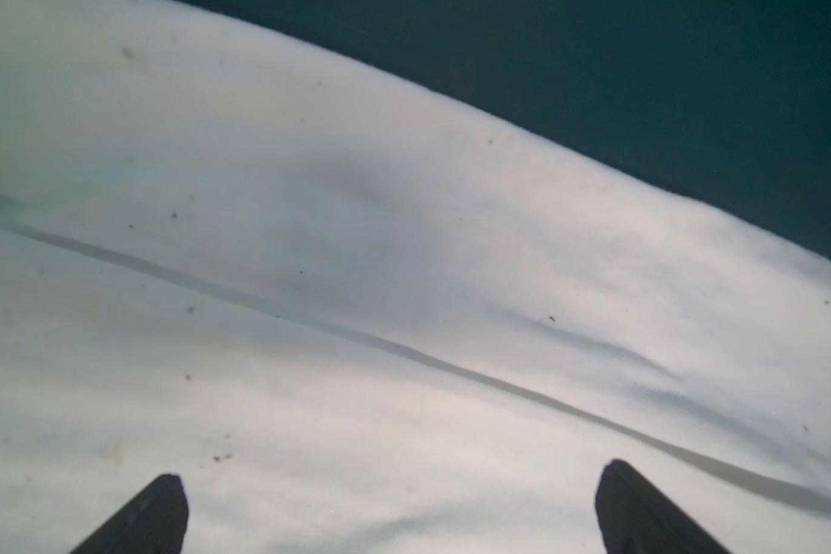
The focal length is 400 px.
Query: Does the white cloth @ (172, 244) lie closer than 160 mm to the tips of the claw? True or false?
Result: True
